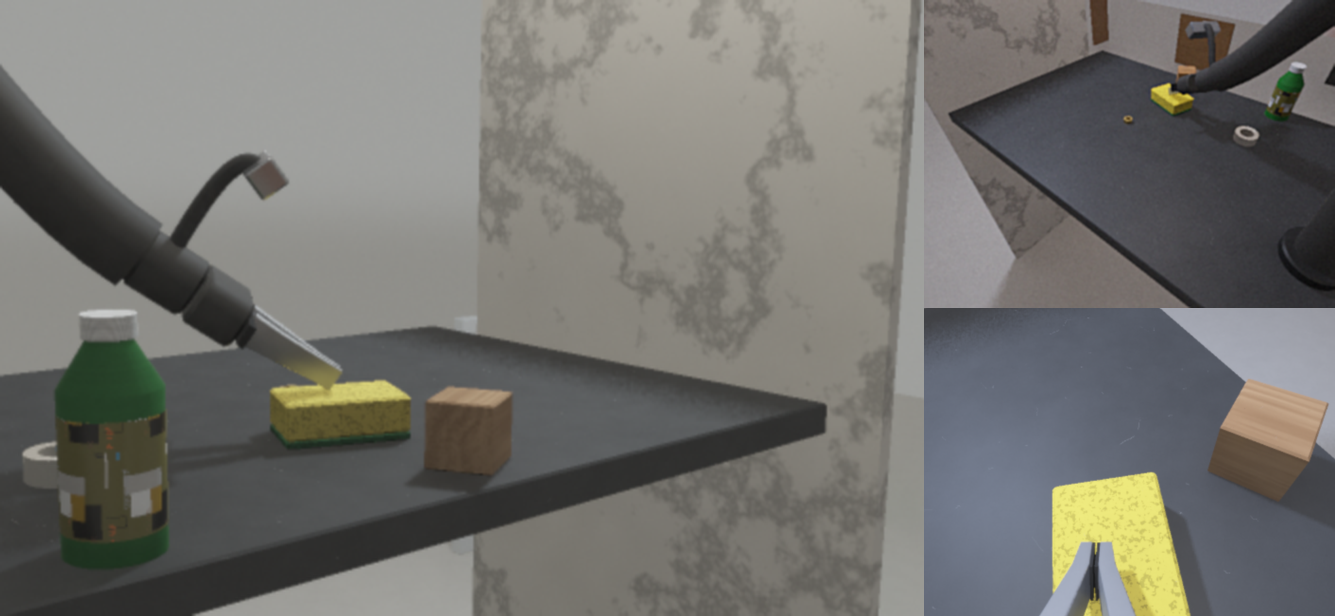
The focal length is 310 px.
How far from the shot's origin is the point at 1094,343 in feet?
1.069

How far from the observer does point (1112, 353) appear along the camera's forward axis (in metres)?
0.314

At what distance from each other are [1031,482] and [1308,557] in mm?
192

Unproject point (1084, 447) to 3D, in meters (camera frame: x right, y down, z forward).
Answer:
(-0.037, -0.012, 0.246)

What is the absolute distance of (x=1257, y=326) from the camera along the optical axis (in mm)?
1811

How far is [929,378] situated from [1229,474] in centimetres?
30.4

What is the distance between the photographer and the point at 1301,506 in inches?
8.28

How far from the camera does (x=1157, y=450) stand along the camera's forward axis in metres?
0.242

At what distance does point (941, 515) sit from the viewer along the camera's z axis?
217mm

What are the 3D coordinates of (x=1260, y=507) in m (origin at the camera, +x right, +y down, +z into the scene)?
(0.088, 0.031, 0.211)

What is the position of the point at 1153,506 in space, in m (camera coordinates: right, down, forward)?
(0.014, 0.025, 0.176)

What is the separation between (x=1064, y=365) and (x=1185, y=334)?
0.133 meters

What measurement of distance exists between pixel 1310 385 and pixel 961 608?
1710 mm

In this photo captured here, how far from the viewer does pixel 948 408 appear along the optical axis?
0.916ft

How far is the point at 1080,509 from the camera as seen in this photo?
17.6 centimetres

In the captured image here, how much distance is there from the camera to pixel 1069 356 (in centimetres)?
31.5
